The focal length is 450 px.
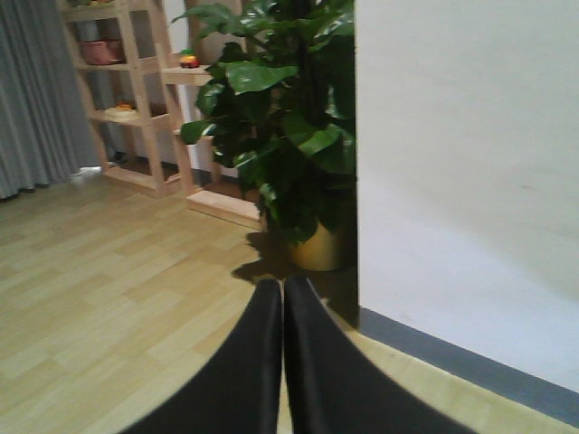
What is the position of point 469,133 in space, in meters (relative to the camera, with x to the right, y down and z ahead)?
(0.446, -0.152, 1.068)

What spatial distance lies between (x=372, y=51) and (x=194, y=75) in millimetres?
1310

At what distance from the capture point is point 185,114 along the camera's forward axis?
8.911 feet

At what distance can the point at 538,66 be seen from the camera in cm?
93.3

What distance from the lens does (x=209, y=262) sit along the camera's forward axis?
205.2 centimetres

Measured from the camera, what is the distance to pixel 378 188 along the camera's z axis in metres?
1.290

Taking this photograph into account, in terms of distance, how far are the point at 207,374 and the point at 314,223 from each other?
162.2 cm

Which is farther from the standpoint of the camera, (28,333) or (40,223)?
(40,223)

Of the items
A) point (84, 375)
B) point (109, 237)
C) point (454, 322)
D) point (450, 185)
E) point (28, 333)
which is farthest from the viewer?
point (109, 237)

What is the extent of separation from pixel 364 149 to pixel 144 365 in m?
0.981

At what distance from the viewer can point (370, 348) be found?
4.797ft

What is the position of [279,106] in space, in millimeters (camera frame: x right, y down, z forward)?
(-6, -338, 1658)

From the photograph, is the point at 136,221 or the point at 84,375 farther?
the point at 136,221

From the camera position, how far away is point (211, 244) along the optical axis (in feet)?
7.260

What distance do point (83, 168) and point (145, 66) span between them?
120.9cm

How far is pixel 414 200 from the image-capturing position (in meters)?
1.224

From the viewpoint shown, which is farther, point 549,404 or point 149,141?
point 149,141

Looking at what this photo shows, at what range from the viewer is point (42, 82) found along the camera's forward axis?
307.9 centimetres

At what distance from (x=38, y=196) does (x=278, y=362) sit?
10.956 feet

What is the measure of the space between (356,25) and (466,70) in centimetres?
31.5

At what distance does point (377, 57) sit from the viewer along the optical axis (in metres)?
1.160

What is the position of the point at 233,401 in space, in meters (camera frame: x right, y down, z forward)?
(-0.007, 0.030, 0.066)

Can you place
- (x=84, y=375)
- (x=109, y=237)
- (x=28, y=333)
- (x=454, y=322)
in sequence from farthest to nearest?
(x=109, y=237) → (x=28, y=333) → (x=84, y=375) → (x=454, y=322)
